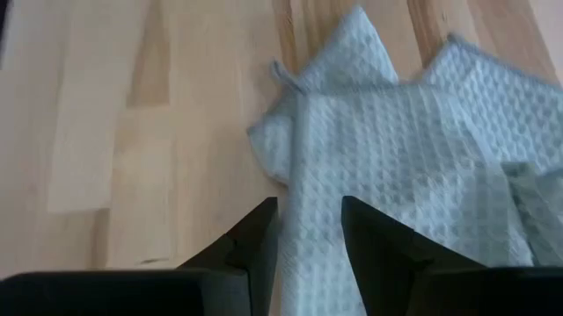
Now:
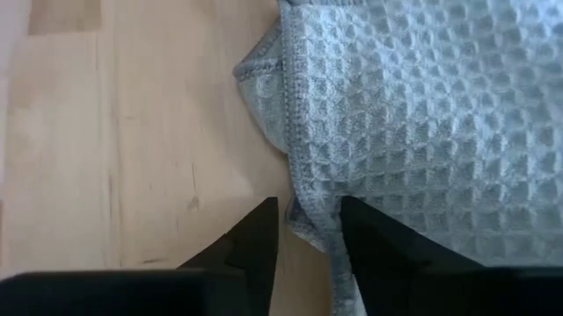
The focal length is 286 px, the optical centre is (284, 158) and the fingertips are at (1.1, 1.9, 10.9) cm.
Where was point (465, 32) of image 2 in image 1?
[411, 117]
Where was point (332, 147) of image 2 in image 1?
[320, 187]
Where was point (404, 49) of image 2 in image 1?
[371, 124]
